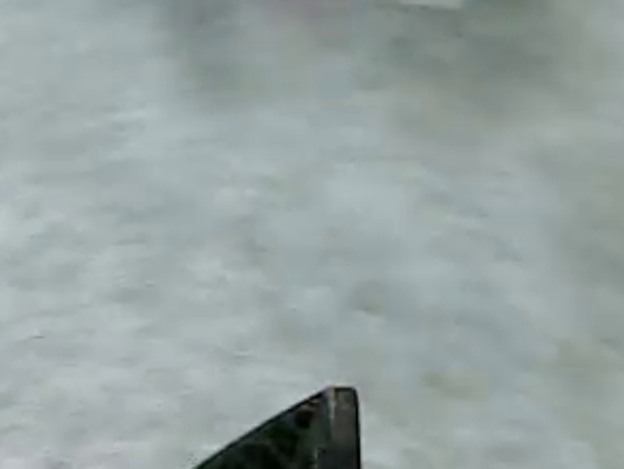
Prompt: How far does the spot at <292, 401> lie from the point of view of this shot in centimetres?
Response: The spot at <292, 401> sits about 24.1 centimetres away.

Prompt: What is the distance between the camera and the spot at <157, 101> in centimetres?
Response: It's roughly 23.3 centimetres from the lens.

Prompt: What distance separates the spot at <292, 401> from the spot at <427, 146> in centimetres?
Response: 7.1 centimetres or so.

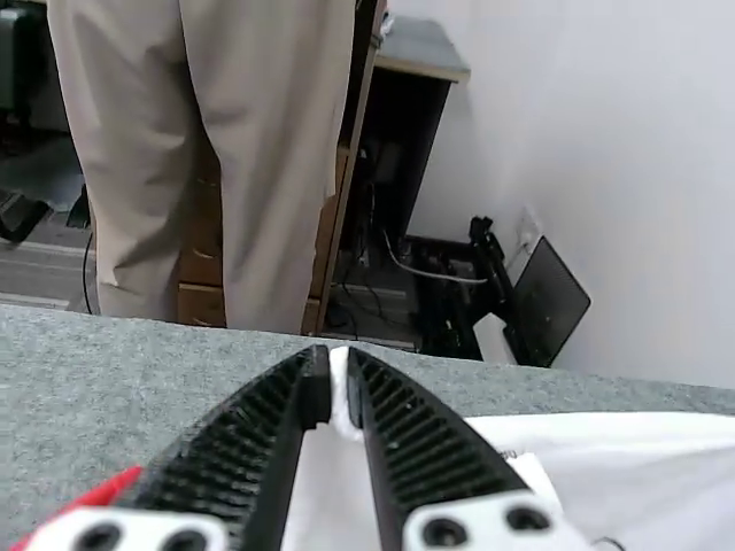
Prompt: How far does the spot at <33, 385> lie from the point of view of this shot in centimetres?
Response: The spot at <33, 385> sits about 37.9 centimetres away.

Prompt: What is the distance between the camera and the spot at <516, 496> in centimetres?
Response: It's roughly 7.7 centimetres from the lens.

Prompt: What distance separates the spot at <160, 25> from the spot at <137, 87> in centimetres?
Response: 8.0 centimetres or so.

